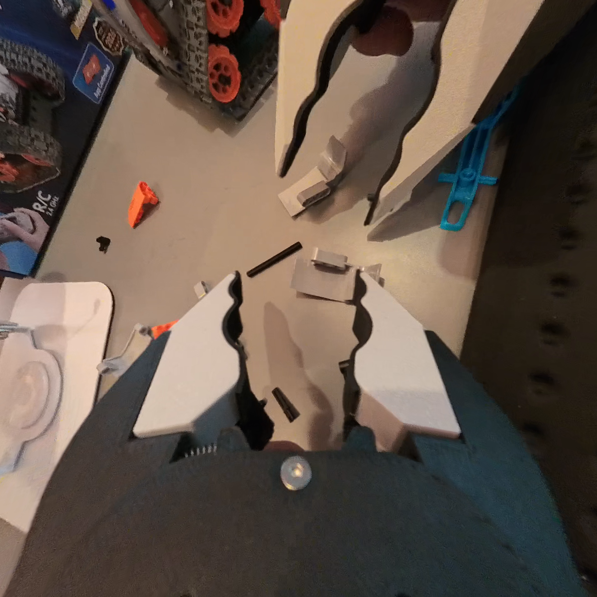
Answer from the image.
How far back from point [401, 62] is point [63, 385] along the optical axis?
5.8 centimetres.

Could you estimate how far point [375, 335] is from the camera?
8.7 centimetres.

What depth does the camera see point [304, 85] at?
11.3 centimetres.

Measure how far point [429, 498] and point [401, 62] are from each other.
25.3 centimetres.

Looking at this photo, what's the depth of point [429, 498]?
4.6 centimetres.

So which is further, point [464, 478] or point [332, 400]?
Point [332, 400].

